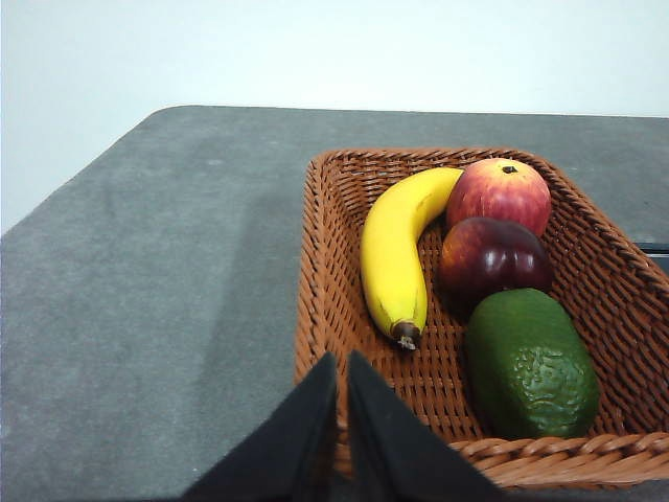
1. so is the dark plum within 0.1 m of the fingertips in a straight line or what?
No.
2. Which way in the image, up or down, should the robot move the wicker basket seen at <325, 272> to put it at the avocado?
Down.
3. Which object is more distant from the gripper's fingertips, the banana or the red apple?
The red apple.
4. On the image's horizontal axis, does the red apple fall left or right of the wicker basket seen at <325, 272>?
Right.
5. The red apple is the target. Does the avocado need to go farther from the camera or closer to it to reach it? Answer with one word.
Farther.
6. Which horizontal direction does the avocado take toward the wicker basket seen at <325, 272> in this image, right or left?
Left.
